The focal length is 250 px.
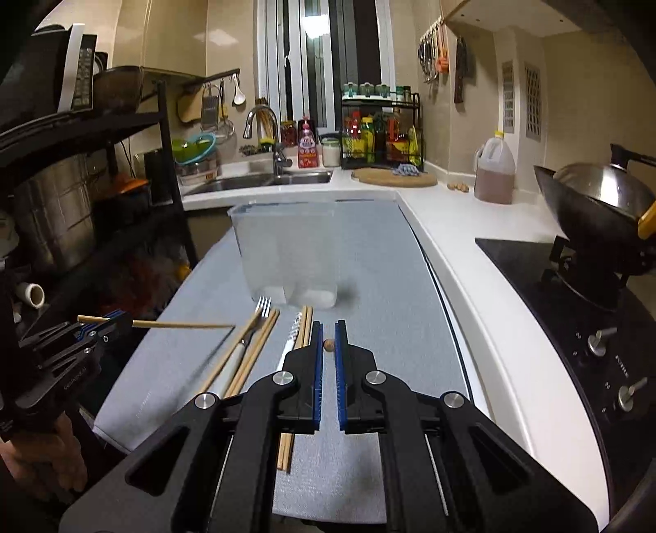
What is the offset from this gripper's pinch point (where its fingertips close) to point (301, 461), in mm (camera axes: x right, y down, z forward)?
(-26, 146, 55)

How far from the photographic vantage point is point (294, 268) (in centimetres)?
36.3

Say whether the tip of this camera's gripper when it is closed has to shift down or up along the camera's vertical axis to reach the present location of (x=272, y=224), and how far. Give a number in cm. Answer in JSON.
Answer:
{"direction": "up", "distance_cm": 9.4}

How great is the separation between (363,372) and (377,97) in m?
1.250

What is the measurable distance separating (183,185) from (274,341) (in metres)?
1.250

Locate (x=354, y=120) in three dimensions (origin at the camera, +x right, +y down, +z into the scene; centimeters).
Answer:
(12.6, -70.8, 105.7)

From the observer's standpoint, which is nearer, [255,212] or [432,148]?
[255,212]

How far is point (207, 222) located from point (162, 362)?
734 mm

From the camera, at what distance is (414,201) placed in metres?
0.672

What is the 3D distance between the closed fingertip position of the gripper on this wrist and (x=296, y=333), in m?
0.215

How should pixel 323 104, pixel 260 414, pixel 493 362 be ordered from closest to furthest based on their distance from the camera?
pixel 260 414
pixel 493 362
pixel 323 104

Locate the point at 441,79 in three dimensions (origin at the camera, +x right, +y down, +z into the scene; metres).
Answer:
(0.449, -0.742, 0.707)

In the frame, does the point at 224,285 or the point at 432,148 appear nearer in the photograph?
the point at 224,285

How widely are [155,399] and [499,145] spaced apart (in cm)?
103.5

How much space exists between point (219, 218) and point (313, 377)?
92.9 centimetres

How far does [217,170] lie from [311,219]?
1313mm

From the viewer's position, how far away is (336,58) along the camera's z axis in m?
1.052

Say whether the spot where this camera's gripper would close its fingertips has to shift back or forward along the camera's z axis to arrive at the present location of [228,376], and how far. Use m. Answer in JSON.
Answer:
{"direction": "forward", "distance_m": 0.134}

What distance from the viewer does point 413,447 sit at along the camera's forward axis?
0.049 meters

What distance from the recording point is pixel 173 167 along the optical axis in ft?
2.480

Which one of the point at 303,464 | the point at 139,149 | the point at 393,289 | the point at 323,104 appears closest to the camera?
the point at 303,464

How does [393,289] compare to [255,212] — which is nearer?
[255,212]

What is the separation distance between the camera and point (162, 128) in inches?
25.88

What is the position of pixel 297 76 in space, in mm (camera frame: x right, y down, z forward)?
(-173, -1108, 1134)

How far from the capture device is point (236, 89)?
1077mm

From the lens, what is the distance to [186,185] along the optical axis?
117.0 centimetres

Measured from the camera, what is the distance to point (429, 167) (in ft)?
3.337
